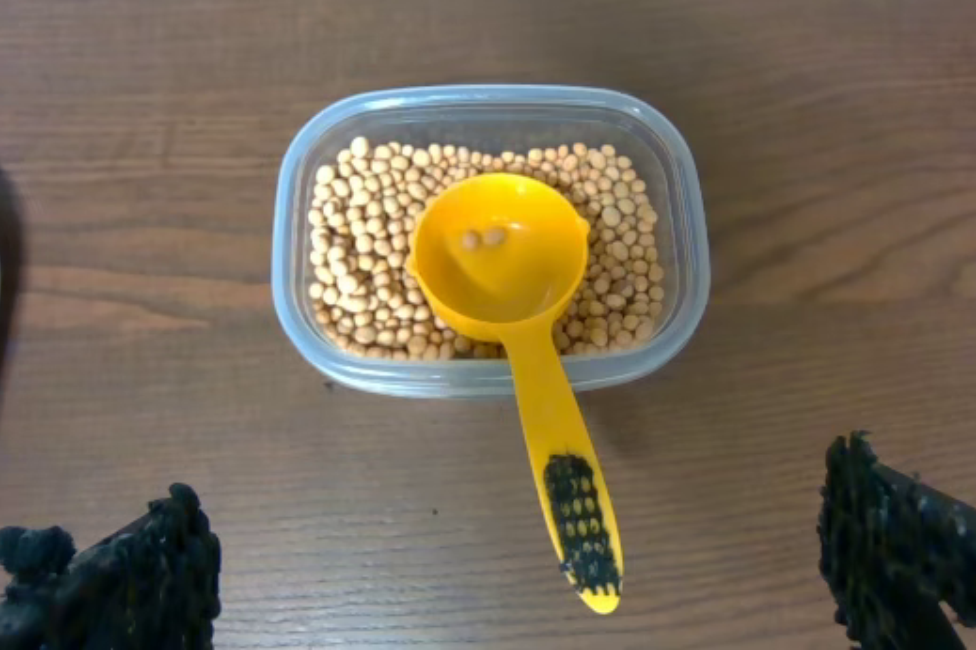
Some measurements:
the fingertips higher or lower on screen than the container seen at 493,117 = Lower.
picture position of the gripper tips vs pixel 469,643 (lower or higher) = Higher.
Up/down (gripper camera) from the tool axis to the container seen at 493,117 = Up.
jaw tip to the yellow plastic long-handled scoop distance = 16.3 cm.
